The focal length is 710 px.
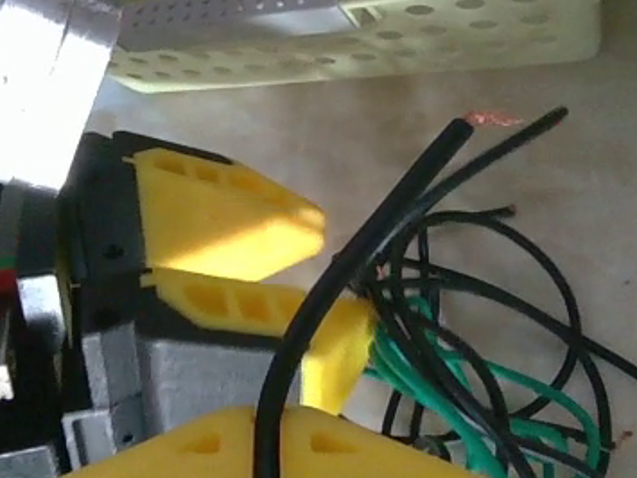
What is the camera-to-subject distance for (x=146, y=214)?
0.19 meters

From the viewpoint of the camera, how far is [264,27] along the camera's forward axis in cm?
19.7

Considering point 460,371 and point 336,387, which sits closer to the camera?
point 336,387

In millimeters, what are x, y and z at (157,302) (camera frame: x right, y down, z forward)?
(-35, 14, 151)

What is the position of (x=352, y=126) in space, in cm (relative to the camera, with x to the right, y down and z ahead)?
(1.3, -4.3, 26.8)

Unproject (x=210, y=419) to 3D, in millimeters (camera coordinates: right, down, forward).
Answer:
(-13, 22, 86)

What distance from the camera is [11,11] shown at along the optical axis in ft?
0.38

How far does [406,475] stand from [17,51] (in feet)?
0.32

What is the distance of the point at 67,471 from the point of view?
148 millimetres

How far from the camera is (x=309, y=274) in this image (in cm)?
26.3

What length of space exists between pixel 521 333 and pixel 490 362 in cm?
1.3

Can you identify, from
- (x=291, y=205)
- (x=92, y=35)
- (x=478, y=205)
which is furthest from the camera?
(x=478, y=205)

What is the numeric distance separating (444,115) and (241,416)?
7.32 inches

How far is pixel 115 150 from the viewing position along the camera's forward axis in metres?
0.20

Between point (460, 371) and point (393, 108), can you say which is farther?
point (393, 108)

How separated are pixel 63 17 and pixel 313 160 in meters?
0.16

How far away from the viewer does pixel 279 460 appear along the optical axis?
79 millimetres

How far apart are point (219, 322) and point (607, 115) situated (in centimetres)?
14.9

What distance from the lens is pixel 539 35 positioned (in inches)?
8.42

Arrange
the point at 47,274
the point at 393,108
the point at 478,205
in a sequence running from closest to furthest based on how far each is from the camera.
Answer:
the point at 47,274 → the point at 478,205 → the point at 393,108

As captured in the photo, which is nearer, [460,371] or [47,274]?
[47,274]

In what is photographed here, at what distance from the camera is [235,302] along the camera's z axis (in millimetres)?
160

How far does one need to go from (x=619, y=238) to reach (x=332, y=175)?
0.10 metres
